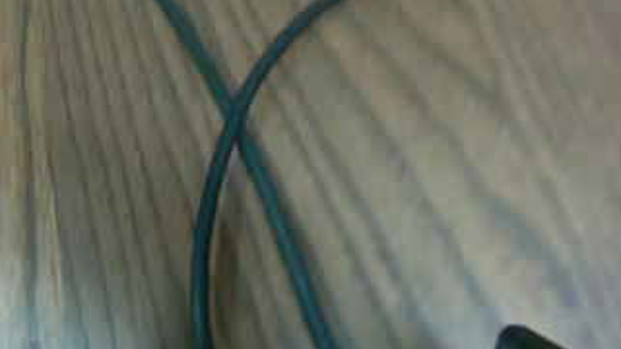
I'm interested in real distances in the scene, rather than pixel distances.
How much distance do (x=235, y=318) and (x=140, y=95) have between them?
2.51 inches

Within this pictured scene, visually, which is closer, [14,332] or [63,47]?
[14,332]

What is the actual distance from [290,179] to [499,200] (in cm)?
5.2

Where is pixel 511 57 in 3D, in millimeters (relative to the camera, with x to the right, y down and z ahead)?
(54, -33, 181)

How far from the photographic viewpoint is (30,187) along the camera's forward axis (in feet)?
0.503

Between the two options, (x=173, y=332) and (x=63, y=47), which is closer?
(x=173, y=332)

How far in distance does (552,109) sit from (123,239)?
11.6cm

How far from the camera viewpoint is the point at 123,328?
145 millimetres

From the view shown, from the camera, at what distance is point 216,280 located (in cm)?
15.1

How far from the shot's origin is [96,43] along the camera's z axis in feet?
0.556

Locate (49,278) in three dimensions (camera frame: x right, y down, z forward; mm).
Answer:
(-63, 25, 146)

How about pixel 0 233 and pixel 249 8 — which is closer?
pixel 0 233

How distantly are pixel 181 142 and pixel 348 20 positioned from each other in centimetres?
6.0

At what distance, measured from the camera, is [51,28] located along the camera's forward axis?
0.557ft

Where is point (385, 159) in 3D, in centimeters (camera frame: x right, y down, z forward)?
(1.8, -0.4, 16.6)

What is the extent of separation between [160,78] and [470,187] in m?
0.085

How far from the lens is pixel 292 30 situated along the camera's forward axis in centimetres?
17.1

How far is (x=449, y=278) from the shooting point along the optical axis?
15.8 cm

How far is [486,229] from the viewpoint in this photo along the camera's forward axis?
16.3 cm

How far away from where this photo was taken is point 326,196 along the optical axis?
0.529 ft

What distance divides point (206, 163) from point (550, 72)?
9.6cm
